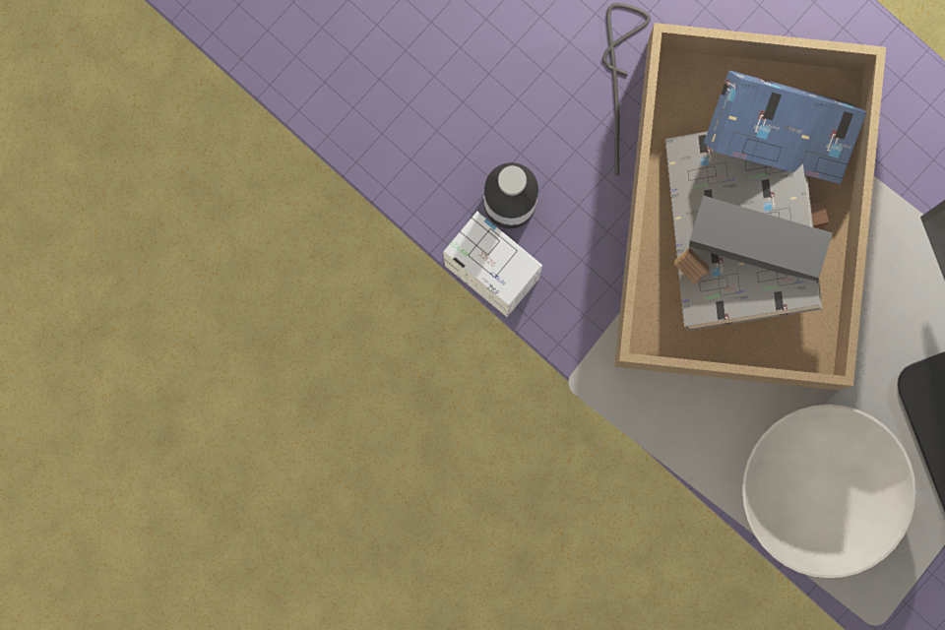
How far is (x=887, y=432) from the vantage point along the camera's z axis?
3.39m

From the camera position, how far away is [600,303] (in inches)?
135.93

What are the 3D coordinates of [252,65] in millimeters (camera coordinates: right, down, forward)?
(-254, -288, 3473)

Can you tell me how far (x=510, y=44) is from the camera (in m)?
3.47

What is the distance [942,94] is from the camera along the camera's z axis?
3.47 meters

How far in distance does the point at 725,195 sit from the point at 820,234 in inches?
5.00

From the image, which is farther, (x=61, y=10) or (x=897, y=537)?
(x=61, y=10)

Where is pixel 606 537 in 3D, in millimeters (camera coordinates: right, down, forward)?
(190, 315, 4238)

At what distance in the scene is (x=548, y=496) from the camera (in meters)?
4.24

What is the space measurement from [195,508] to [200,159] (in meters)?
0.49

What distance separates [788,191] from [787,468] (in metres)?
0.32

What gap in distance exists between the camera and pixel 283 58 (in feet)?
11.39

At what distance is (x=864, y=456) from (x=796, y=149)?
361 mm

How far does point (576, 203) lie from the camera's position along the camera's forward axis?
11.354 feet

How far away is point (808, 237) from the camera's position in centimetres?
333.8

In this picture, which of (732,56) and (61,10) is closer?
(732,56)

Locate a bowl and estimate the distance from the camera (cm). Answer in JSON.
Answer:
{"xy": [829, 491], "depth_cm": 343.1}
